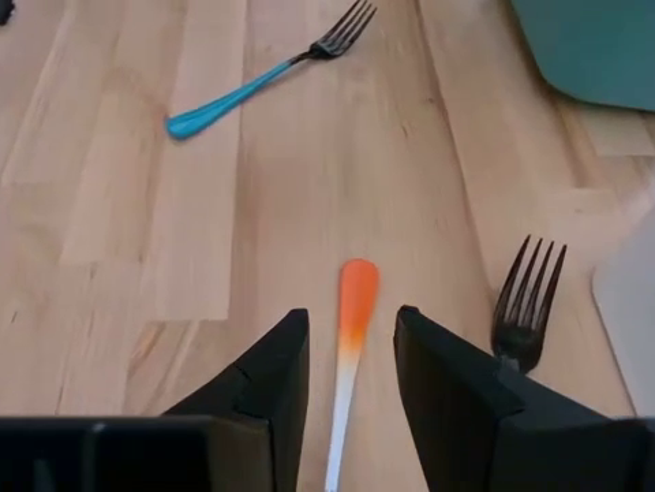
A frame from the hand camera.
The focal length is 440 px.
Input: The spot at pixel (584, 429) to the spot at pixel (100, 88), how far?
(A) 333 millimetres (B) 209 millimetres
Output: A
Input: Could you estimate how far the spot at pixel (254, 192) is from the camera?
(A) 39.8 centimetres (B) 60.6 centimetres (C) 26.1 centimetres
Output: C
